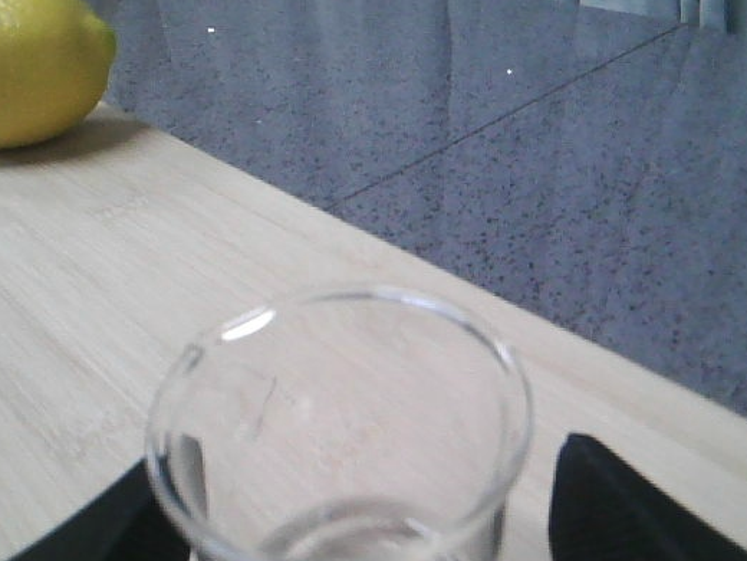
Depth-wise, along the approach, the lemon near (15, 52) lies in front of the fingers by 18.1 cm.
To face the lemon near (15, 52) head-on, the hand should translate 13.4 cm to the left and 6.3 cm up.
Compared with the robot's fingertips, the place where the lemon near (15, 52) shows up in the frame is higher.
